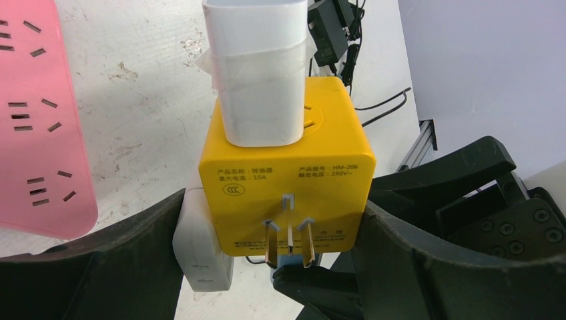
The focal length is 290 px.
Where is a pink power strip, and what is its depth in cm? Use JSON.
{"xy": [48, 203], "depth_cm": 16.4}
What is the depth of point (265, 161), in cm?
9.2
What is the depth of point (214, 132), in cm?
10.1
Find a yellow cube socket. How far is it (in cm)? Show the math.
Pixel: (286, 191)
Opposite edges: (207, 197), (373, 154)
Apparent span = sqrt((373 - 207)**2 + (197 - 154)**2) = 171 px
Real span ~ 5.8 cm
Depth = focal length * real span / apparent span = 290 * 5.8 / 171 = 9.8 cm
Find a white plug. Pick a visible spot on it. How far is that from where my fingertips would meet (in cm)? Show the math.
Where the fingertips would meet: at (271, 196), depth ~ 14.9 cm
White plug: at (207, 266), depth ~ 11.6 cm
Forward = object depth - fingertip depth = 11.6 - 14.9 = -3.3 cm
Right of the fingertips ~ -2.5 cm
Down from the fingertips ~ 2.5 cm
Distance = sqrt(forward**2 + right**2 + down**2) = sqrt((-3.3)**2 + (-2.5)**2 + 2.5**2) = 4.8 cm
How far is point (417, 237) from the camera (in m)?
0.09
